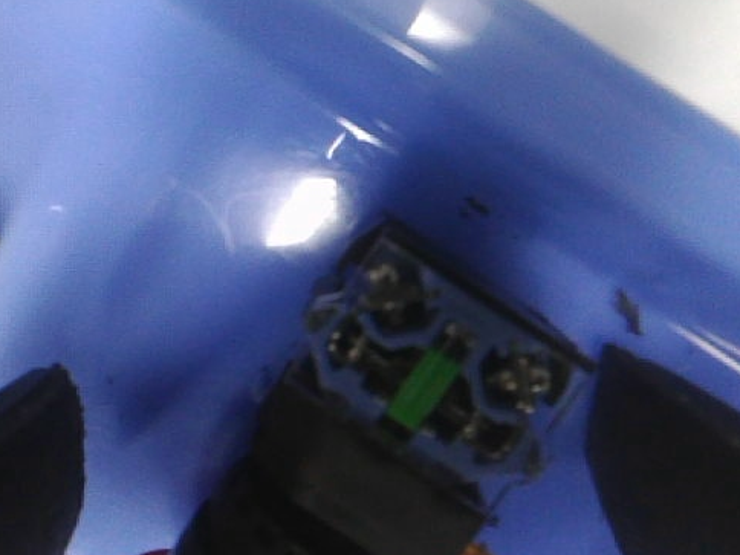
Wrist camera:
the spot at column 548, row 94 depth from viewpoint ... 3.8 inches
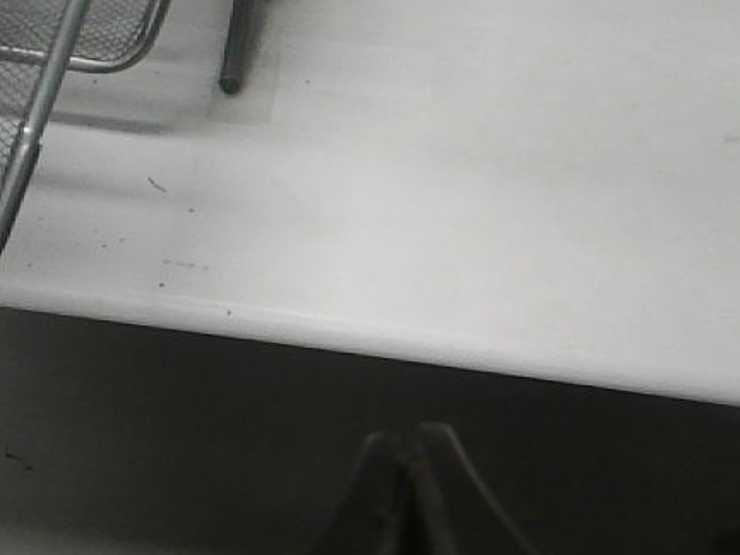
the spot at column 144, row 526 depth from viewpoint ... 42.7 inches
